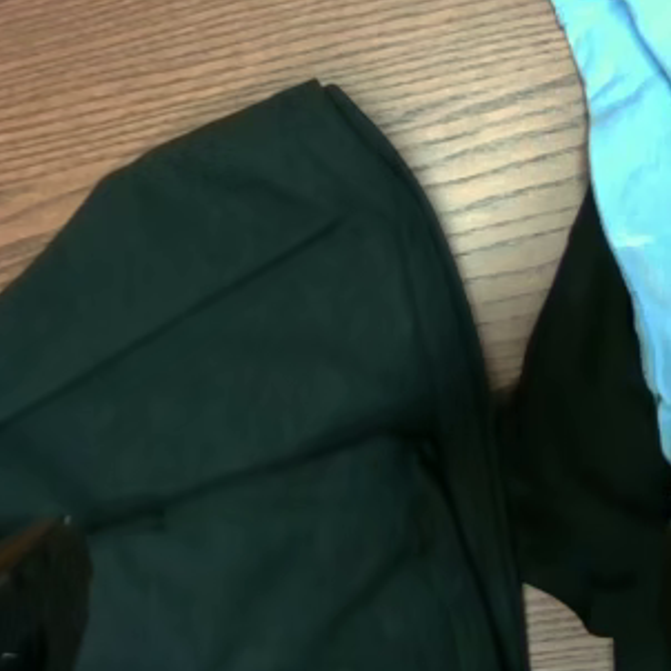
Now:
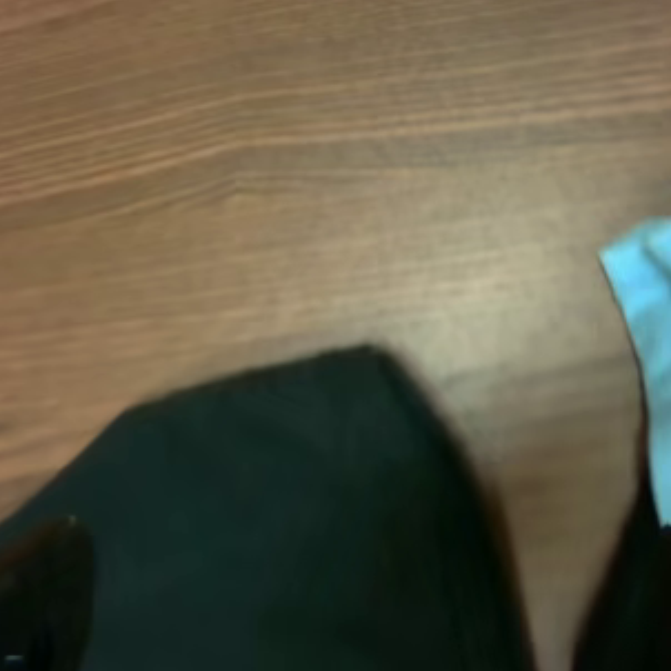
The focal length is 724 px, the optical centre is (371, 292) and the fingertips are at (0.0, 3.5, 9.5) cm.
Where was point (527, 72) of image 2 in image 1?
out of view
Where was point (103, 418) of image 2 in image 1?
[88, 181]
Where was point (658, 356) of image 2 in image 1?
[598, 68]
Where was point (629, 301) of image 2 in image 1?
[572, 22]
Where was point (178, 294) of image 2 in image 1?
[144, 55]
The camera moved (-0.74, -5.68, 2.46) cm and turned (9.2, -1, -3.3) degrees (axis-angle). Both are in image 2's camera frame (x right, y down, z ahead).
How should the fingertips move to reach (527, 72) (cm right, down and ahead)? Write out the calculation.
Same point in image 1: out of view, so can't triangulate
Depth by eye: about 28.4 cm
Right of the camera = (x - centre x) * depth / focal length = (527 - 371) * 28.4 / 724 = 6.1 cm
Down from the camera = (y - centre y) * depth / focal length = (72 - 292) * 28.4 / 724 = -8.6 cm
Offset = (right, down, depth) - fingertips = (6.1, -8.6, 28.4) - (0.0, 3.5, 9.5) = (6.1, -12.1, 18.9) cm
Would closing now pinch that exact spot? no
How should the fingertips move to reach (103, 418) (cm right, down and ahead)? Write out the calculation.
Same point in image 1: (88, 181)
Lens distortion: small
Without the rotation = (88, 181) rotated by (-9.2, 1, 3.3) degrees = (109, 283)
Parallax in y = 283 - 418 = -135 px
Pixels from centre = 283 - 292 = -9 px
Depth = (focal length * move down - pixels from centre * move ahead) / parallax = (724 * (-5.68) - (-9) * 2.46) / (-135) = (-4112.32 - (-22.14)) / (-135) = -4090.18 / (-135) = 30.3 cm
Right of the camera = (x - centre x) * depth / focal length = (103 - 371) * 30.3 / 724 = -11.2 cm
Down from the camera = (y - centre y) * depth / focal length = (418 - 292) * 30.3 / 724 = 5.3 cm
Offset = (right, down, depth) - fingertips = (-11.2, 5.3, 30.3) - (0.0, 3.5, 9.5) = (-11.2, 1.8, 20.8) cm
Would closing now pinch that exact spot? no
